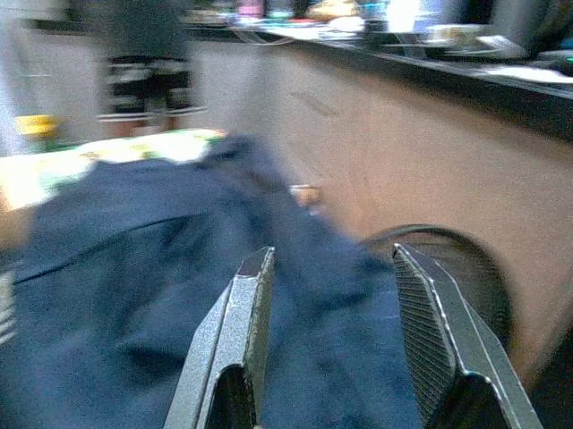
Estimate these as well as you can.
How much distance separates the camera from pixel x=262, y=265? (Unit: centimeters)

9.4 cm.

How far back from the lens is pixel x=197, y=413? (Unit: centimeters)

6.1 cm.

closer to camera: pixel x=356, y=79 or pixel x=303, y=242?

Pixel x=303, y=242.

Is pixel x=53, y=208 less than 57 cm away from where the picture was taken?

Yes.

